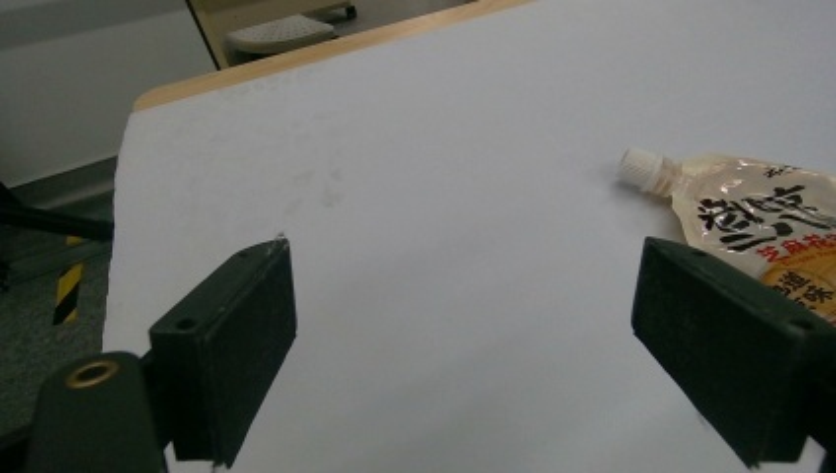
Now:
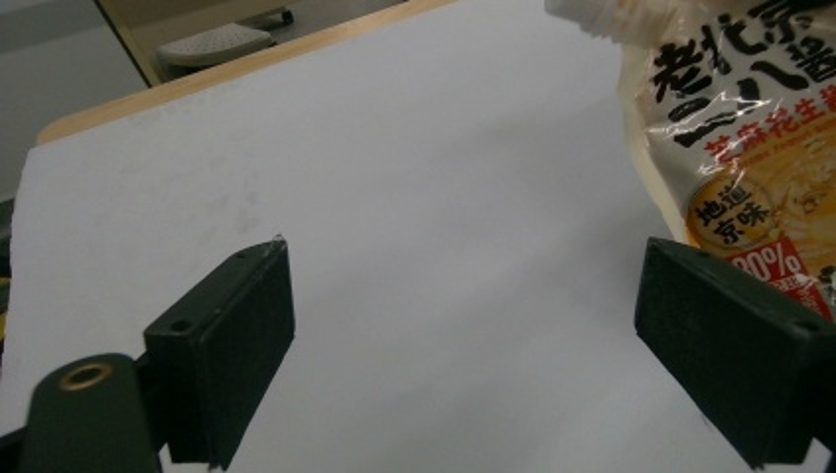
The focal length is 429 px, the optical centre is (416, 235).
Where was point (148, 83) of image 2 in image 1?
[218, 66]
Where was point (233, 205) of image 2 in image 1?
[318, 180]
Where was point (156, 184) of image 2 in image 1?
[245, 154]
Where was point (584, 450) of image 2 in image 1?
[679, 454]
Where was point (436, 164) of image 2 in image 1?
[521, 157]
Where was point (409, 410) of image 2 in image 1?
[493, 393]
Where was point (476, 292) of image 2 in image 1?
[562, 285]
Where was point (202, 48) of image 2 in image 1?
[268, 36]
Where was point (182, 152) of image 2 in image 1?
[269, 126]
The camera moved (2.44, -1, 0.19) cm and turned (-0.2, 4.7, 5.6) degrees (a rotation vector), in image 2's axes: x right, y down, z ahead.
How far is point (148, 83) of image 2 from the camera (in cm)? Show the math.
In image 1: (218, 66)
Lens distortion: small
With the camera's turn undone = (218, 66) rotated by (0.2, -4.7, -5.6) degrees = (157, 80)
Disparity in x = 157 − 148 = 9 px, too small to triangulate
Estimated depth ≈ 119.7 cm
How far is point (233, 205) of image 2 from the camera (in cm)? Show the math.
In image 1: (318, 180)
Lens distortion: small
With the camera's turn undone = (318, 180) rotated by (0.2, -4.7, -5.6) degrees = (275, 189)
Disparity in x = 275 − 233 = 42 px
Pixels from centre = 275 − 416 = -141 px
Depth = (focal length × move right − pixels from centre × move ahead) / disparity = (429 × 2.44 − (-141) × 0.19) / 42 = (1046.76 − (-26.79)) / 42 = 1073.55 / 42 = 25.6 cm
